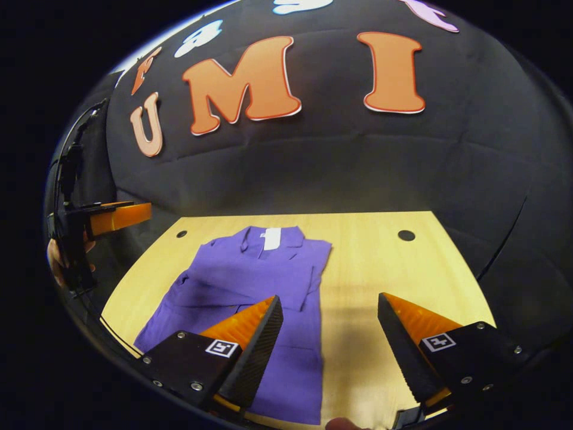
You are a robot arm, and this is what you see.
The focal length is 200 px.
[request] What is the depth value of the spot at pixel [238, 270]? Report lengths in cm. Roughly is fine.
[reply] 45
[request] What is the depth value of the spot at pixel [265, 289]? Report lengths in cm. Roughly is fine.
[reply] 38
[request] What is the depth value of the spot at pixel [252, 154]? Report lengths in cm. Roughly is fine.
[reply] 53
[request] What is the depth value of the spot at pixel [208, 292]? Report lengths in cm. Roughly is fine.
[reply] 39
